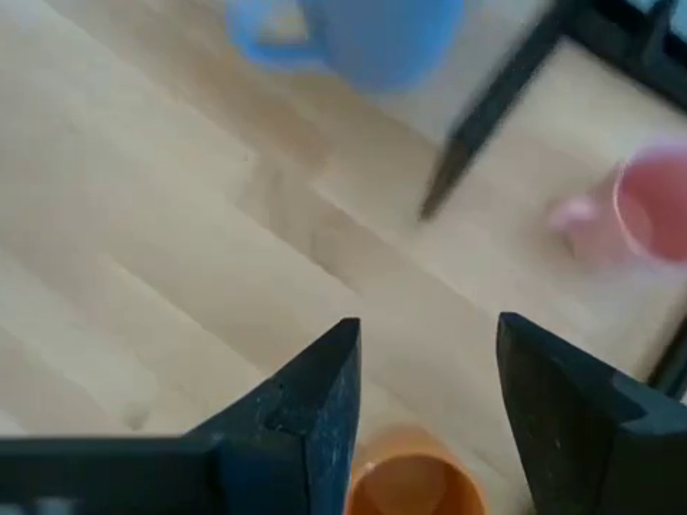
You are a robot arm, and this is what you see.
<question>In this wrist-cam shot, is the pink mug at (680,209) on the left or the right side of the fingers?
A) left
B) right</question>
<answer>B)</answer>
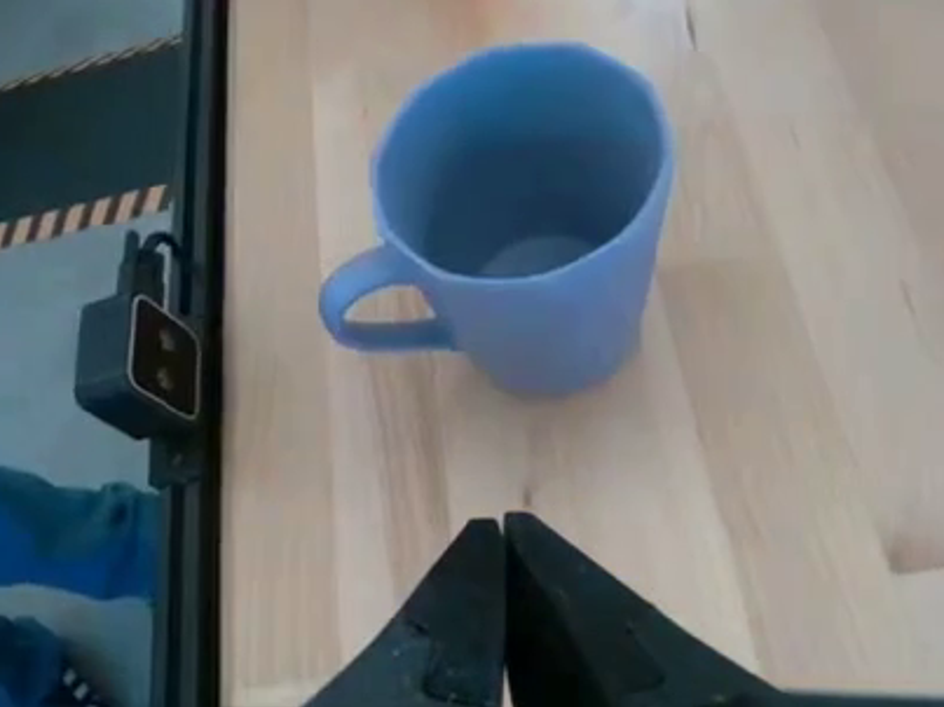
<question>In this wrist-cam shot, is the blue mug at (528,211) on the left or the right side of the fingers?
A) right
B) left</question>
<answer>A)</answer>
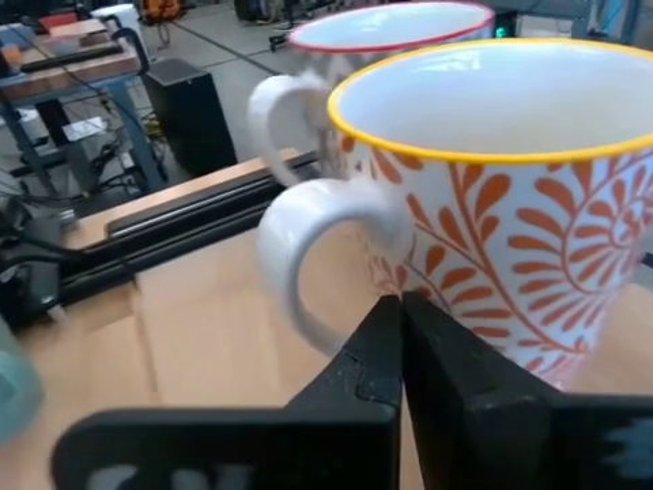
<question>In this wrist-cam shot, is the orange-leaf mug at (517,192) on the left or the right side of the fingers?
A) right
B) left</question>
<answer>A)</answer>
